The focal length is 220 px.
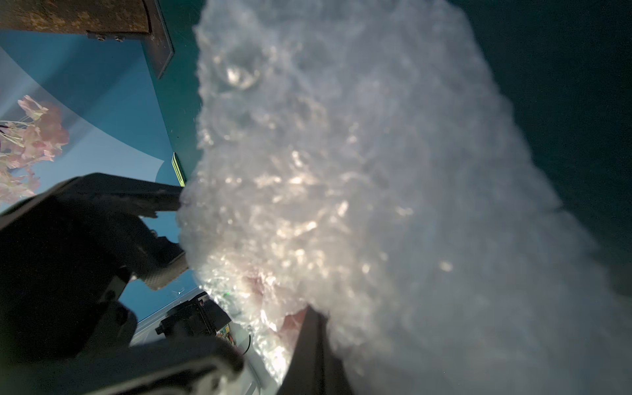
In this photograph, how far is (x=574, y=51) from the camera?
7.0 cm

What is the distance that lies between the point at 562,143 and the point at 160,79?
1.770 ft

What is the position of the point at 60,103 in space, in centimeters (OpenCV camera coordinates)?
(-48.4, -15.6, 41.9)

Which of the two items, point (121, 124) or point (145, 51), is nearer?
point (145, 51)

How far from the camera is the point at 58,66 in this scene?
404 millimetres

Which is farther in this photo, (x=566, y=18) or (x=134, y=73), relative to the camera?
(x=134, y=73)

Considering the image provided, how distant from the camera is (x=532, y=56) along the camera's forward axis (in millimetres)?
76

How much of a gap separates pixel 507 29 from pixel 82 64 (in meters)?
0.640

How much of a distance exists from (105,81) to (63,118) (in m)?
0.100

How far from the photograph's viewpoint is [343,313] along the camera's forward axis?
0.074 metres

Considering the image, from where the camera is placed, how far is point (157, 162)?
54.7cm

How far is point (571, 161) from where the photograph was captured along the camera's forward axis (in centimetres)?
7.9

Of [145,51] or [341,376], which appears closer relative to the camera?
[341,376]

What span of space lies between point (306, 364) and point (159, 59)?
1.587ft

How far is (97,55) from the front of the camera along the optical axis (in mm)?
429

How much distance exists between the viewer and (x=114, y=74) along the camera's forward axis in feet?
1.479

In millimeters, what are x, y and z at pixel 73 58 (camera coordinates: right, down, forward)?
(-450, -231, 412)

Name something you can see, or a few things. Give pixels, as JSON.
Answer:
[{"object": "bubble wrap", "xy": [342, 170]}]
